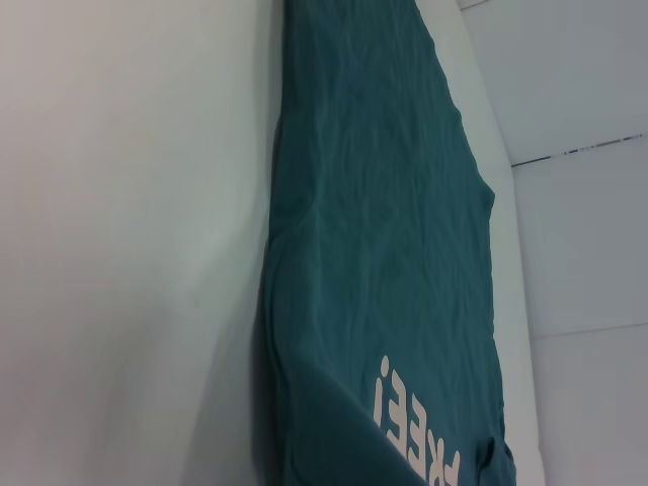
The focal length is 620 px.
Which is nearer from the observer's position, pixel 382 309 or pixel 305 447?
pixel 305 447

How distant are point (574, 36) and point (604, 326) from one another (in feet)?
1.55

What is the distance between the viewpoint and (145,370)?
0.20m

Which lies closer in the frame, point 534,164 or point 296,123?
point 296,123

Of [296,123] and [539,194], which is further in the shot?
[539,194]

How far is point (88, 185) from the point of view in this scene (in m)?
0.19

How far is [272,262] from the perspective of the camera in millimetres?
278

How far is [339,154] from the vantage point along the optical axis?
37.9 centimetres

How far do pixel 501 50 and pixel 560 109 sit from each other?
17.8cm

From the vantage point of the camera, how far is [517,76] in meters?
1.09

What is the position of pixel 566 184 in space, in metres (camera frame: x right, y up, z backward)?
(0.474, 0.119, -1.185)

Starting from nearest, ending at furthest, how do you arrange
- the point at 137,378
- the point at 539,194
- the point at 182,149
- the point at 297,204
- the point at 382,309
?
the point at 137,378, the point at 182,149, the point at 297,204, the point at 382,309, the point at 539,194

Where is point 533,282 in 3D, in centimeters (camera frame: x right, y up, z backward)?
(38.7, -6.4, -111.4)

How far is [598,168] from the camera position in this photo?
3.827ft

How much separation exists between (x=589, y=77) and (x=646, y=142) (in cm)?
18.2

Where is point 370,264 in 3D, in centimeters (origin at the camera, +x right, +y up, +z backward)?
(3.3, -1.1, -38.7)

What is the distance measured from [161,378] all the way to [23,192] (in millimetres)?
72

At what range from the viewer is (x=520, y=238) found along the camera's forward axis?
1.18 meters

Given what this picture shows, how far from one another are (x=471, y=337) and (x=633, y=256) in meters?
0.57

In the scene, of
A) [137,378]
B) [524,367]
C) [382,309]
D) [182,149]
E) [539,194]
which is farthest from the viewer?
[539,194]

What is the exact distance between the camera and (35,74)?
17.8 centimetres

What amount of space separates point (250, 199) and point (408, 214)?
24.8cm

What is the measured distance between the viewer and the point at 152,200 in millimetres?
214
